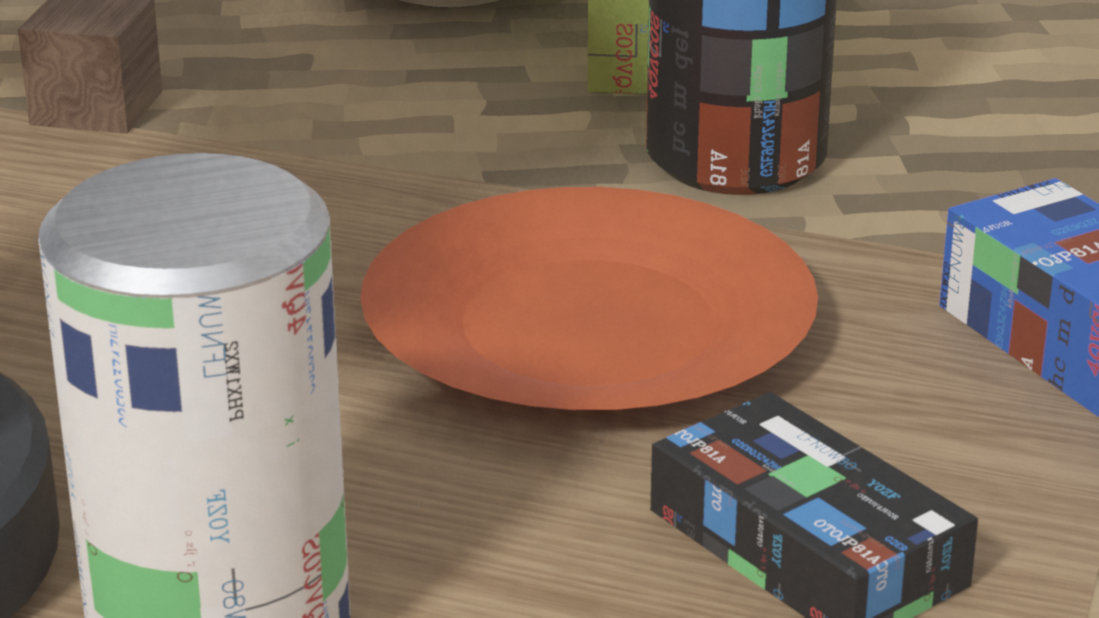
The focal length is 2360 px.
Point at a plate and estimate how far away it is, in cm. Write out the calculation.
Position in the image: (589, 298)
Opposite edges: (361, 298), (817, 298)
Size in pixels = 817 - 361 = 456 px
Physical size ≈ 13.9 cm
Distance from the camera = focal length × physical size / size in pixels = 2360 × 13.9 / 456 = 71.9 cm
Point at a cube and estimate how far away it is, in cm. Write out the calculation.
Position in the image: (90, 63)
Opposite edges: (22, 66), (160, 66)
Size in pixels = 160 - 22 = 138 px
Physical size ≈ 5.2 cm
Distance from the camera = focal length × physical size / size in pixels = 2360 × 5.2 / 138 = 88.9 cm
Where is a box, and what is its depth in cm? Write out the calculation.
Position in the image: (811, 514)
Opposite edges: (672, 434), (944, 599)
Size in pixels = √((944 - 672)² + (599 - 434)²) = 318 px
Physical size ≈ 8.5 cm
Distance from the camera = focal length × physical size / size in pixels = 2360 × 8.5 / 318 = 63.1 cm
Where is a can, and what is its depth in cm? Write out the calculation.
Position in the image: (198, 390)
Opposite edges: (57, 396), (337, 381)
Size in pixels = √((337 - 57)² + (396 - 381)²) = 280 px
Physical size ≈ 6.5 cm
Distance from the camera = focal length × physical size / size in pixels = 2360 × 6.5 / 280 = 54.8 cm
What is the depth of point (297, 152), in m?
0.85
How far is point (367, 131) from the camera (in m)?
0.86
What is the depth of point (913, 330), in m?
0.73
